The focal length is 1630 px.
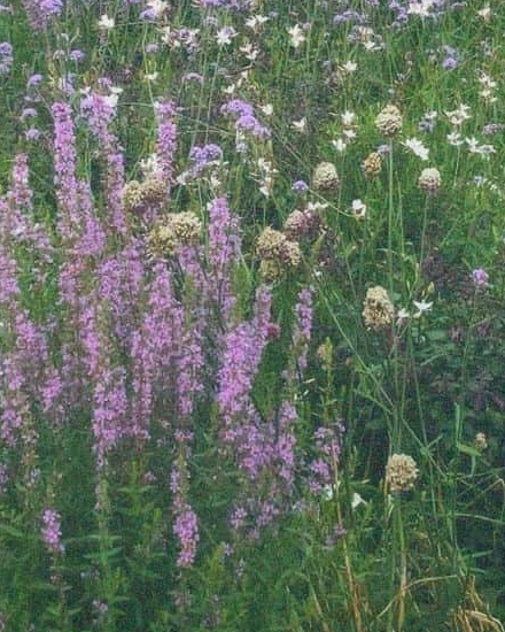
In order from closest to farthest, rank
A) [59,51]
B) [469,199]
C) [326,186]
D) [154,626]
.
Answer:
[154,626] < [326,186] < [469,199] < [59,51]

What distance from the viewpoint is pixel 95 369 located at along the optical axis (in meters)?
3.04

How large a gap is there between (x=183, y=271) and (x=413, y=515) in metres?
0.76

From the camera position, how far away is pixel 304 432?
382 cm

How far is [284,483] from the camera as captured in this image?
324 cm

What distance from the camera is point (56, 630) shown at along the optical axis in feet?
9.76

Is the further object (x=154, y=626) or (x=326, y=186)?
(x=326, y=186)

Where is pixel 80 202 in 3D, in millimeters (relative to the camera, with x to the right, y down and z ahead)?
(-363, -239, 3433)

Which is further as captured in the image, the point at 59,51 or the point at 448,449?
the point at 59,51

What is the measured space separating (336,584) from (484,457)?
543mm

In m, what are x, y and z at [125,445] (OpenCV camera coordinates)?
(-0.24, 0.24, 3.12)

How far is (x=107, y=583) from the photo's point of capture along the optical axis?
2.90 metres

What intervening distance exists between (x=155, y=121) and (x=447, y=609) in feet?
7.06

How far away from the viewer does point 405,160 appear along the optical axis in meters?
5.12

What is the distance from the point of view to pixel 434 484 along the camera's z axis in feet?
12.2

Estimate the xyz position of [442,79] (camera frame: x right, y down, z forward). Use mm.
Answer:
(694, -859, 5892)

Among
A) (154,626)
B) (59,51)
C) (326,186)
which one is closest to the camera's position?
(154,626)

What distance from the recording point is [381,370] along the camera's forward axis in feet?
12.5

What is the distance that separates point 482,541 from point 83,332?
117cm

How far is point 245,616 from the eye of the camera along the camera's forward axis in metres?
3.11

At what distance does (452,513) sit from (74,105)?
233 cm

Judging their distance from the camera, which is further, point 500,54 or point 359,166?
point 500,54

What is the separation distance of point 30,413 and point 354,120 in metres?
1.95
